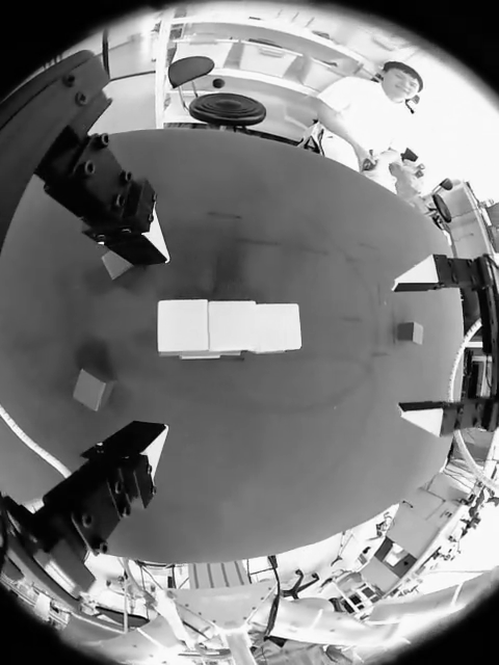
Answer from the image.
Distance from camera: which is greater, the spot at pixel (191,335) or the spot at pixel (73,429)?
The spot at pixel (73,429)
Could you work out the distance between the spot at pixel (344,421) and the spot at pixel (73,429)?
~339 mm
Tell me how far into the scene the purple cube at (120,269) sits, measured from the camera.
~173 mm
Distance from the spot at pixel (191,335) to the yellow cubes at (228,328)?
~23 mm
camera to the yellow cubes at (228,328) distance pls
~135 mm
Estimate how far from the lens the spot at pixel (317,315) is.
~249 mm
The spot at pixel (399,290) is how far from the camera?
~129 mm
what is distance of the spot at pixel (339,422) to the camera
~255 mm
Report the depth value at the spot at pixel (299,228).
~247 mm
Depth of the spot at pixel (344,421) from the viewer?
~257 mm
